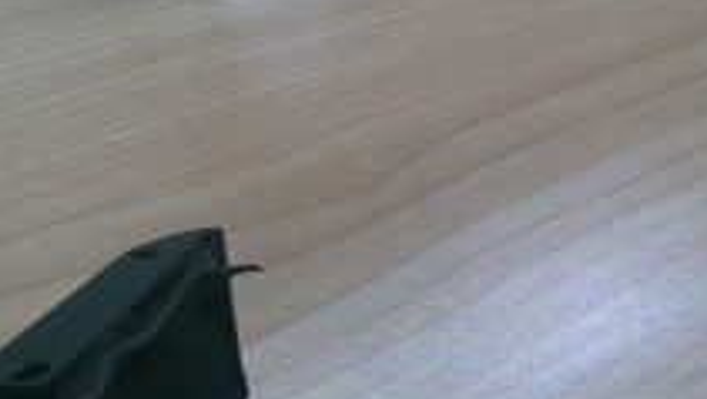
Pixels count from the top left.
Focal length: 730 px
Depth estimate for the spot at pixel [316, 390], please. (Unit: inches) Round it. Close to 5 in.
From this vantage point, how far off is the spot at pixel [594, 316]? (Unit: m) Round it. Somewhere near 0.14 m.
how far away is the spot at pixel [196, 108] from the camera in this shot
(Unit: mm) About 178 mm from the camera.
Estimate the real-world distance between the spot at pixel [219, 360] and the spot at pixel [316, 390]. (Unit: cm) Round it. Around 4 cm.
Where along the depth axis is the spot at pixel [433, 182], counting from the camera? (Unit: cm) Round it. 16 cm from the camera.
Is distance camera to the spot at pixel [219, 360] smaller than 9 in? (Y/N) Y
